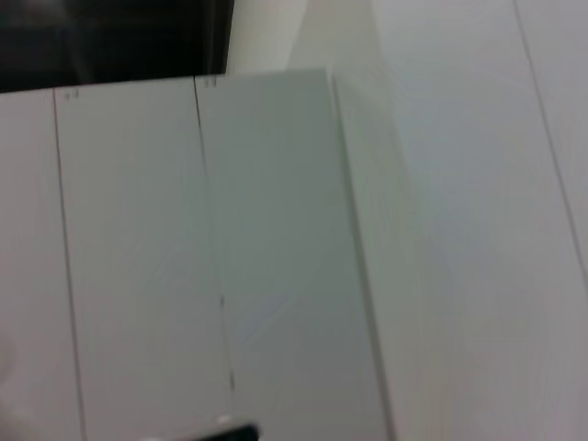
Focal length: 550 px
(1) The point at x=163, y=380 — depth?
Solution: Roughly 1.373 meters from the viewpoint.
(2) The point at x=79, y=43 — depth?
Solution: Roughly 3.461 meters from the viewpoint.
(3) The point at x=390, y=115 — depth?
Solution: Roughly 1.146 meters from the viewpoint.
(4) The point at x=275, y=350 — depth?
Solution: Roughly 1.391 meters from the viewpoint.
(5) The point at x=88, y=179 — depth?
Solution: Roughly 1.400 meters from the viewpoint.
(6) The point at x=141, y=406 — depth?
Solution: Roughly 1.370 meters from the viewpoint.
